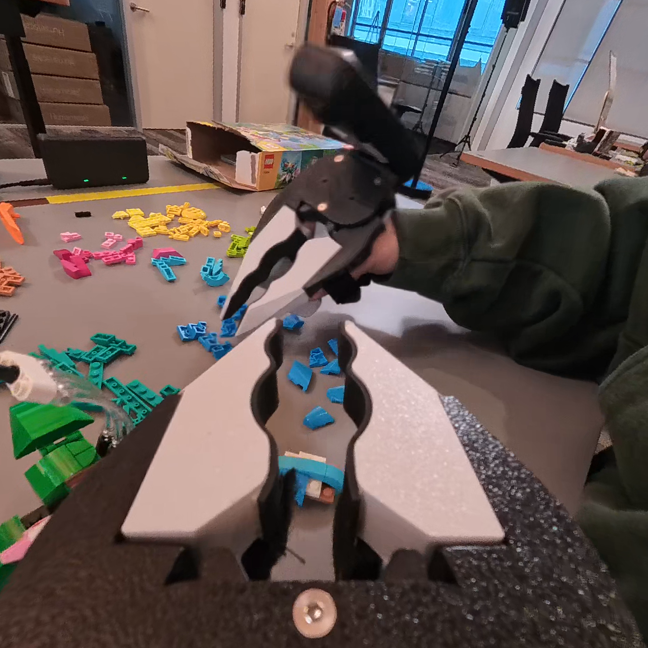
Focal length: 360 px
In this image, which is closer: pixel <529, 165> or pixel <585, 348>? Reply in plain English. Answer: Pixel <585, 348> sits closer.
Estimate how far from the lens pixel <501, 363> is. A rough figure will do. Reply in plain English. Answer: Around 0.3 m.
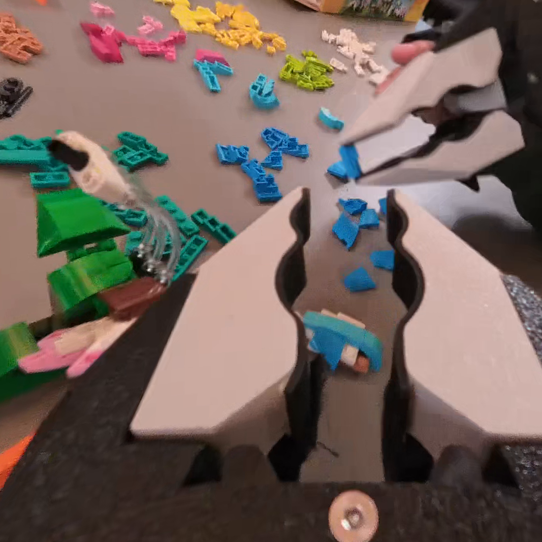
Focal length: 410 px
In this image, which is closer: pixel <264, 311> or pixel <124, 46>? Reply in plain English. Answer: Pixel <264, 311> sits closer.
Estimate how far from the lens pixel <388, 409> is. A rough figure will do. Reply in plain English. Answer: Around 0.2 m.
